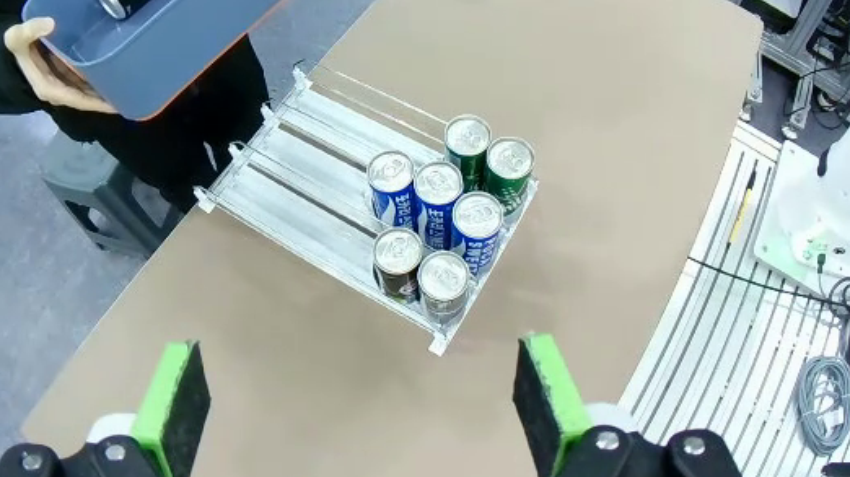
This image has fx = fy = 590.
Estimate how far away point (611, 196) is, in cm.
72.1
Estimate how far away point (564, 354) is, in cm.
63.5
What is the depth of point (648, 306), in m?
0.646
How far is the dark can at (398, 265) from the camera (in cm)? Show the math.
Actual size ≈ 4.5 cm
Opposite edges: (375, 265), (419, 265)
Size in pixels = 419 - 375 = 44 px
Depth = focal length * actual size / size in pixels = 590 * 4.5 / 44 = 60.3 cm
